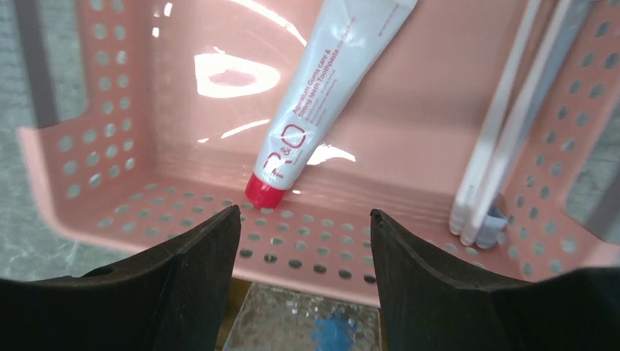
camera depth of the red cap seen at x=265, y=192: 21.8 centimetres.
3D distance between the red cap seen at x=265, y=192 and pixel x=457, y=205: 13.6 centimetres.
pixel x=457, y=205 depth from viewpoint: 22.6 centimetres.
